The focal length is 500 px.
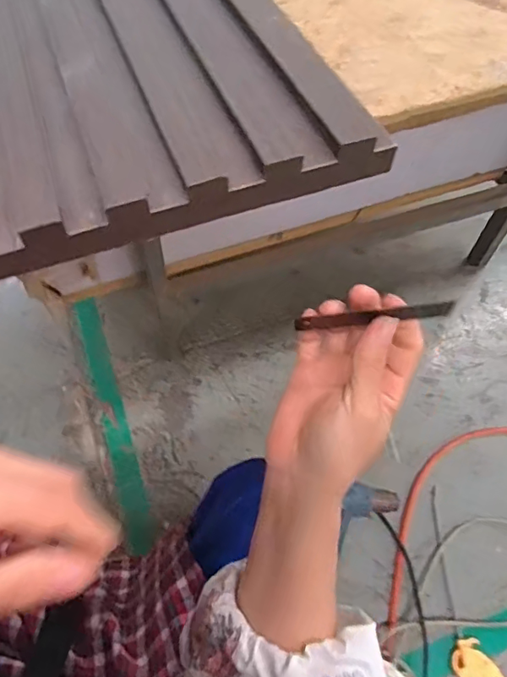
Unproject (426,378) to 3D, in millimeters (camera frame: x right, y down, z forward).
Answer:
(359, 82, 1084)

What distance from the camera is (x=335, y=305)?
0.307m

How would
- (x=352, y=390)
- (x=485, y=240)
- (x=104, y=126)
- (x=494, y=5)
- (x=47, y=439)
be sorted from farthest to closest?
(x=485, y=240) > (x=47, y=439) > (x=494, y=5) > (x=352, y=390) > (x=104, y=126)

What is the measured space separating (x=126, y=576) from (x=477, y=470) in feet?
2.227

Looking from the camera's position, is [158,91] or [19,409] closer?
[158,91]

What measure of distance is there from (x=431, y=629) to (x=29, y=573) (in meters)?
0.826

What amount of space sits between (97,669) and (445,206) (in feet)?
3.223

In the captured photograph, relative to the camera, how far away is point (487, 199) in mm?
1053

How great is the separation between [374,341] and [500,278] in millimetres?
1044

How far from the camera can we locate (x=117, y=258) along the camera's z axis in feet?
2.742

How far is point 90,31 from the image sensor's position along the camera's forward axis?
0.306m

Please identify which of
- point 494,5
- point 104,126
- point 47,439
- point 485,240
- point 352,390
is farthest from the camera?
point 485,240

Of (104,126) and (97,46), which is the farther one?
(97,46)

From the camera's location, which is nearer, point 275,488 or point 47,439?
point 275,488

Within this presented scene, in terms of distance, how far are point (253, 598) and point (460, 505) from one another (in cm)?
73.4

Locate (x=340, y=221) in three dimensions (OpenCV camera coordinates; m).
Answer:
(0.162, -0.223, 0.964)

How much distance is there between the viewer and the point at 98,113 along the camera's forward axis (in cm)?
26.7

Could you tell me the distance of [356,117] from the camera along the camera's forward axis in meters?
0.261

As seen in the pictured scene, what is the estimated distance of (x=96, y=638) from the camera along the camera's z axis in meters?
0.470

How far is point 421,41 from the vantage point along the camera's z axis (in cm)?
34.7

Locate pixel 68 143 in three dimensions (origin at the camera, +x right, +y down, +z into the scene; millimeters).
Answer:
(-97, -102, 255)

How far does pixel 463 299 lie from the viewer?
117.9 centimetres

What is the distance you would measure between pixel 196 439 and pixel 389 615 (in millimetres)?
443
